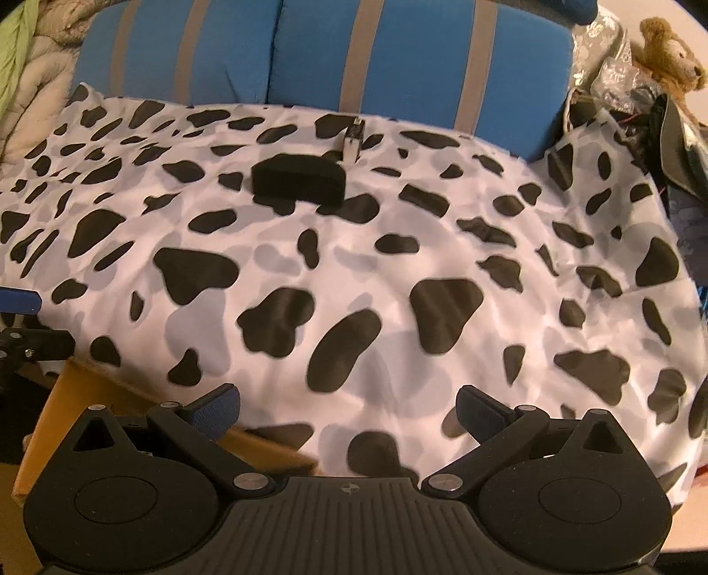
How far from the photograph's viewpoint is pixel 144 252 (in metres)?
0.328

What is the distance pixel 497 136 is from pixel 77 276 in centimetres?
71.1

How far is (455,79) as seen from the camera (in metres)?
0.479

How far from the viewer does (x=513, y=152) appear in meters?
0.541

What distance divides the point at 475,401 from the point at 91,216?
503 millimetres

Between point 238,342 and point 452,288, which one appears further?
point 452,288

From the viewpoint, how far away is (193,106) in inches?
23.40

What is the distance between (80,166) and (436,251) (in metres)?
0.694

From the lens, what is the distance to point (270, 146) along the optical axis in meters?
0.504

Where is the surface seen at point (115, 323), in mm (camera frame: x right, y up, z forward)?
(-243, -16, 283)

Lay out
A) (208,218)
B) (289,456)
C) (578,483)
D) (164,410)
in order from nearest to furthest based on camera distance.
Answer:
(578,483) < (164,410) < (289,456) < (208,218)

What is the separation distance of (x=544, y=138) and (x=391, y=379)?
1.857 ft

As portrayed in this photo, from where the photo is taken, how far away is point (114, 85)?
1.710ft

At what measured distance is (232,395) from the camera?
122 millimetres

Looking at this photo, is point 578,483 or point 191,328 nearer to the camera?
point 578,483

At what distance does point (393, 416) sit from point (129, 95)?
34.74 inches

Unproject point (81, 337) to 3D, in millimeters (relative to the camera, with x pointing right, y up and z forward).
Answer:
(-296, -33, 278)

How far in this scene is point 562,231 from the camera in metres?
0.424

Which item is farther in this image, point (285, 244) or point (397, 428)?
point (285, 244)

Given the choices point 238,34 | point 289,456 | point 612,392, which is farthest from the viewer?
point 238,34

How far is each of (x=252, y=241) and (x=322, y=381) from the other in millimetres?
182

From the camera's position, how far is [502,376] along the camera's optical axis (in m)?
0.273

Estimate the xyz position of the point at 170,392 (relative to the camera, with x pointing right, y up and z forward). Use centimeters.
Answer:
(-16.8, -8.0, 27.4)
